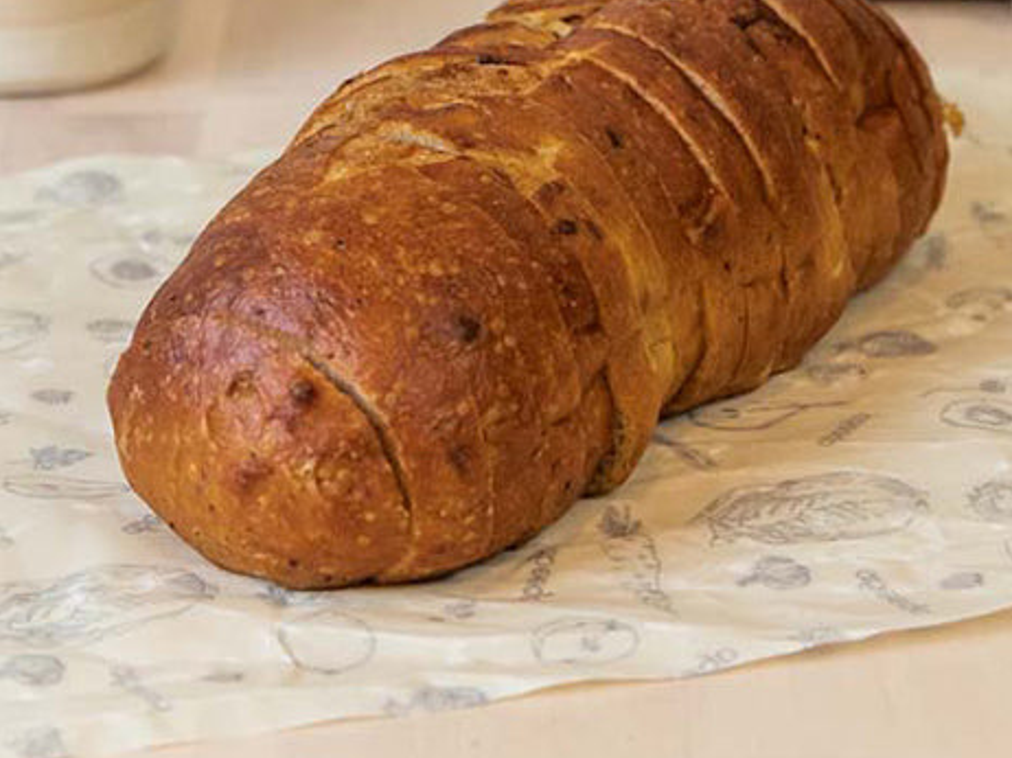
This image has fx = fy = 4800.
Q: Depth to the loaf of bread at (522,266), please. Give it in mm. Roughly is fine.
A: 1054 millimeters
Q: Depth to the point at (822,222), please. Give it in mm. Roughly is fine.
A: 1133 millimeters
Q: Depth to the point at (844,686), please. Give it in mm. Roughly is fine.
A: 1026 millimeters
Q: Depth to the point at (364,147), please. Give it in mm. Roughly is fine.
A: 1083 millimeters
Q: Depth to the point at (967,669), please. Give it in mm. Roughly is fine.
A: 1031 millimeters
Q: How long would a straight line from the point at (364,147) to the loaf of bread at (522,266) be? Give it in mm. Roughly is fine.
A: 52 millimeters
